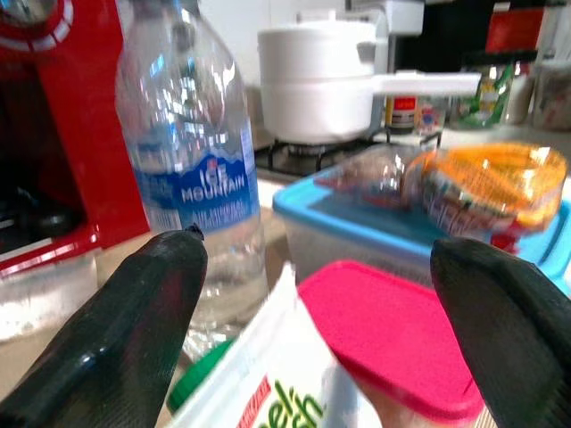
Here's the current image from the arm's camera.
**Question:** Check if the point at [351, 175] is closer to camera than the point at [367, 320].
**Answer:** no

**Question:** Work out how far the point at [325, 319] is from the camera's viewpoint. [centimetres] No need to be exact. Tell me briefly.
**Answer:** Close to 17 cm.

**Question:** Guess how far the point at [255, 275] is from the lens. [centimetres] No need to be exact. Tell me briefly.
**Answer:** It's 21 cm away.

**Question:** How far is the point at [410, 174] from where the picture was taken? [centimetres] No need to be exact. Tell me briefly.
**Answer:** Somewhere near 22 cm.

**Question:** which one is more distant the point at [500, 294] or the point at [136, 96]
Tell me briefly.
**Answer:** The point at [136, 96], I'd say.

